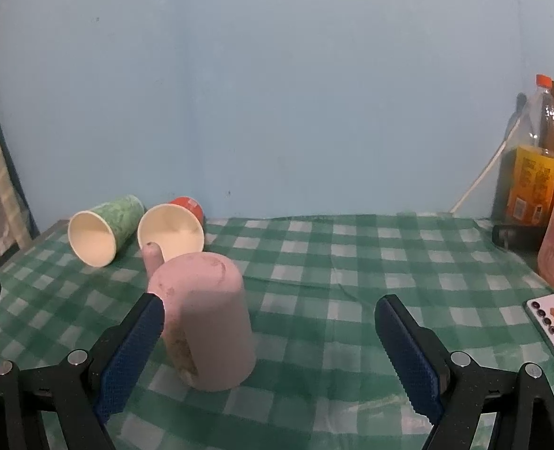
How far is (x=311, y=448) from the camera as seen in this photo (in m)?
0.158

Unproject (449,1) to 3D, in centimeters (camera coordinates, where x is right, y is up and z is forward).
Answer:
(26.5, 33.6, 28.3)

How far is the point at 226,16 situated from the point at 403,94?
283mm

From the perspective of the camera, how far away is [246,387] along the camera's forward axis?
0.210 metres

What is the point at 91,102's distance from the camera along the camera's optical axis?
1.353ft

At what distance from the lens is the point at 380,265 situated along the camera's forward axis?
1.152 ft

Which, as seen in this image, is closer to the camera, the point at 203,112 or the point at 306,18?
the point at 306,18

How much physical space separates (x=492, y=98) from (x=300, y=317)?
445 mm

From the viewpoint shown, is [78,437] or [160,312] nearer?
[78,437]

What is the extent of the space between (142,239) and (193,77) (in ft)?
0.824

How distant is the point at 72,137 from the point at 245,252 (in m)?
0.412

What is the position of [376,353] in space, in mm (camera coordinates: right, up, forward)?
(89, -114, 232)

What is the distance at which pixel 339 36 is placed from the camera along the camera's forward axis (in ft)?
1.122

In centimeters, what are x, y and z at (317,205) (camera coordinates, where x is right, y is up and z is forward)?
(6.6, 3.2, 46.7)

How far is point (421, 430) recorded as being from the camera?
0.156 metres

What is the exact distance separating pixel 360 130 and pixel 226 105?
203mm

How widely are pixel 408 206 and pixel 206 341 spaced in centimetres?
39.4

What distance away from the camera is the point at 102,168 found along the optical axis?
1.543ft

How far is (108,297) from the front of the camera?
1.005 ft

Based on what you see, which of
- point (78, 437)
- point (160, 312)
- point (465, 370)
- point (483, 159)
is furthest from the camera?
point (483, 159)

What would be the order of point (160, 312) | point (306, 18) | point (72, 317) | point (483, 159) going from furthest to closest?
1. point (483, 159)
2. point (306, 18)
3. point (72, 317)
4. point (160, 312)

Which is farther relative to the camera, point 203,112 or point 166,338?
point 203,112

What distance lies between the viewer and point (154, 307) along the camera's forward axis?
0.328ft
